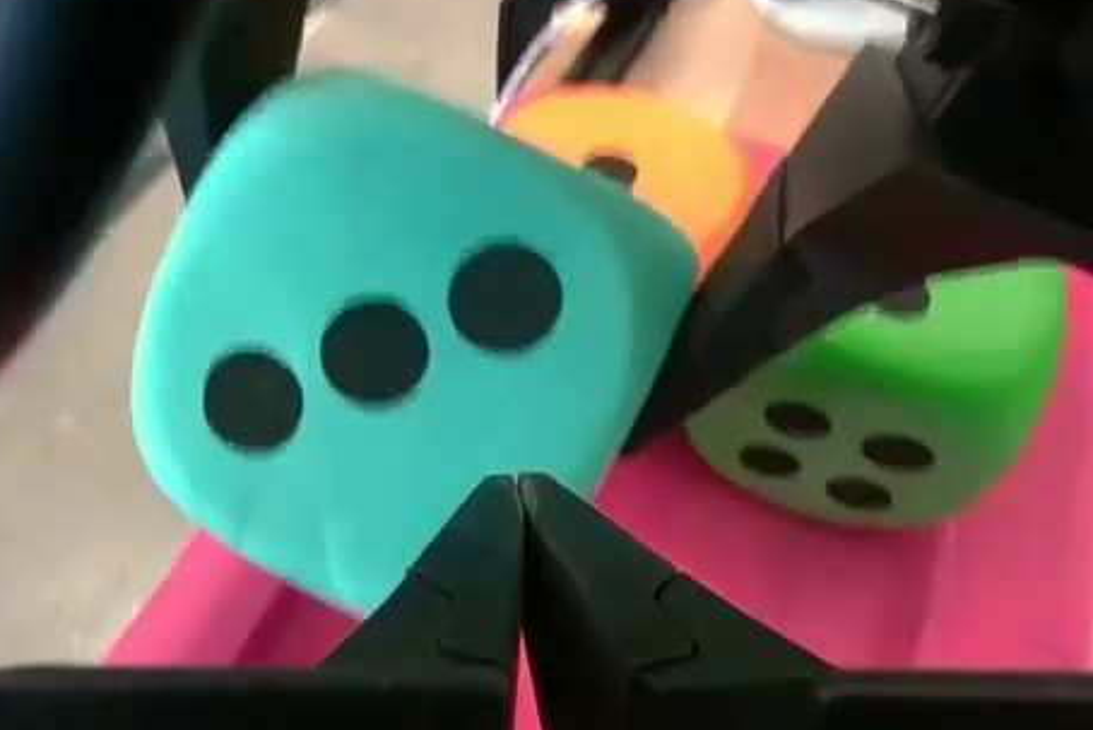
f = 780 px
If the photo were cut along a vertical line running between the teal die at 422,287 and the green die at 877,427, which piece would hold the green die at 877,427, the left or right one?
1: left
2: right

2

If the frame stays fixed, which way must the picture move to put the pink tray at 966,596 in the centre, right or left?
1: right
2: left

2

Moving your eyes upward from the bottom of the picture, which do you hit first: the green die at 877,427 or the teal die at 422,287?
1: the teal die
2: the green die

2

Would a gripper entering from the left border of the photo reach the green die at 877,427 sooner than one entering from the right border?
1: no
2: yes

1

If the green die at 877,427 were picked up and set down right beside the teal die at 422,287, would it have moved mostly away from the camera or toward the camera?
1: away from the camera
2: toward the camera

2

